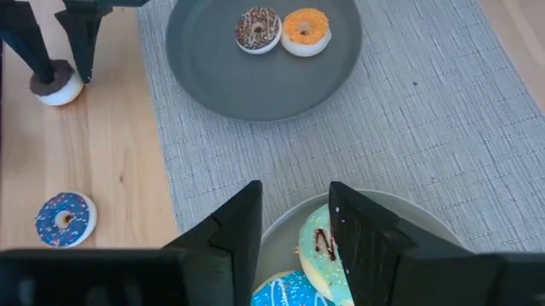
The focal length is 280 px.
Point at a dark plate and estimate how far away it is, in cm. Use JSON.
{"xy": [214, 85], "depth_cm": 28.0}
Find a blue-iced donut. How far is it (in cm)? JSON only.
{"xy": [65, 218], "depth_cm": 24.4}
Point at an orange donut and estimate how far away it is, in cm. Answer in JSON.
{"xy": [306, 31], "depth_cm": 27.4}
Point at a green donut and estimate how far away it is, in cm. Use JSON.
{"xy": [315, 242], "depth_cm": 19.7}
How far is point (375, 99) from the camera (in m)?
0.27
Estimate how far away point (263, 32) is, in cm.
27.2
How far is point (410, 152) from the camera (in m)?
0.26
